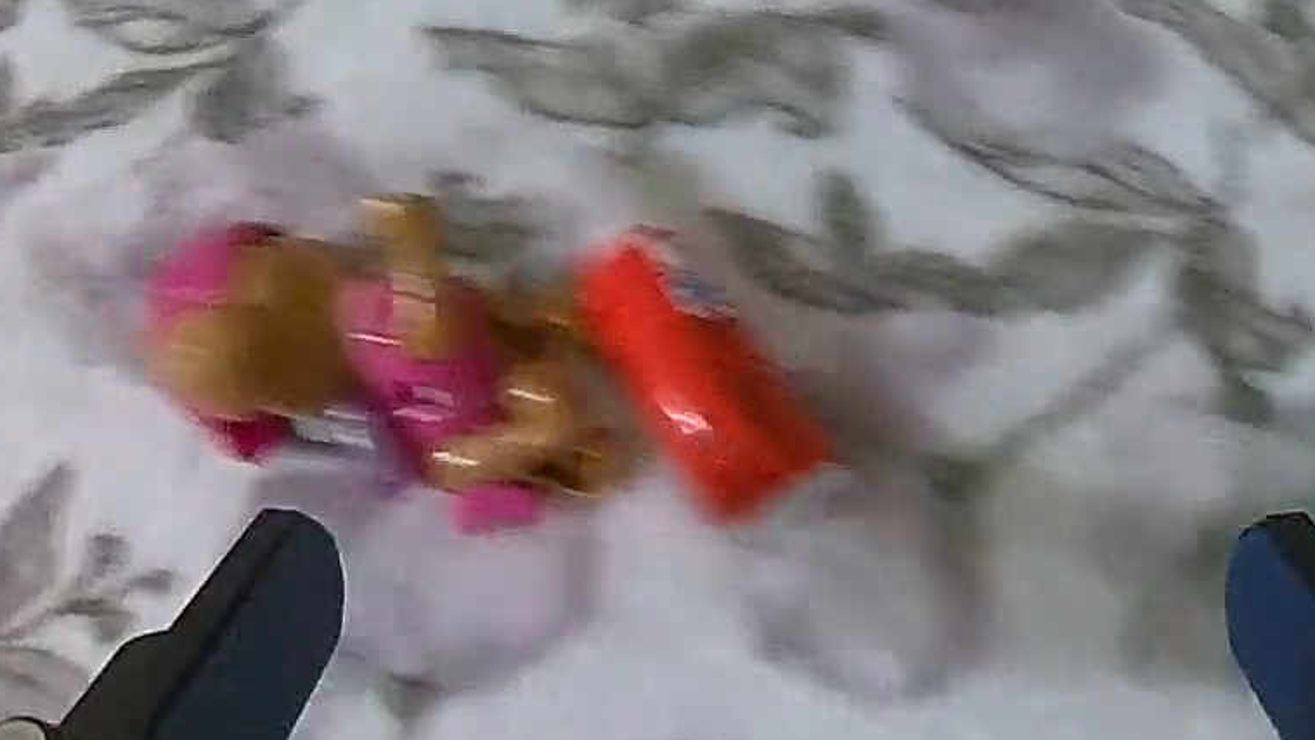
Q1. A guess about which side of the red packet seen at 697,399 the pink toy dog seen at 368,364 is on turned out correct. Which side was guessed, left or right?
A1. left

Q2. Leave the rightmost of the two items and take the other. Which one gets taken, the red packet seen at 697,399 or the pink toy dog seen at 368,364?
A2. the pink toy dog

